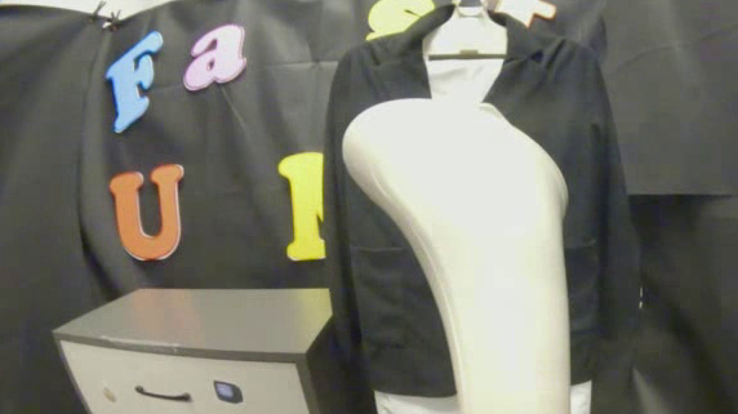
the point at (667,141) depth beyond the black jacket located at (579,218) - 209 mm
the point at (732,262) range from camera - 499 mm
the point at (679,355) vs the point at (391,311) closest - the point at (391,311)
the white shirt located at (463,70) camera distance - 561 mm
distance the white shirt located at (463,70) to the black jacket located at (579,218) - 293 mm
camera depth of the point at (732,248) - 502 mm
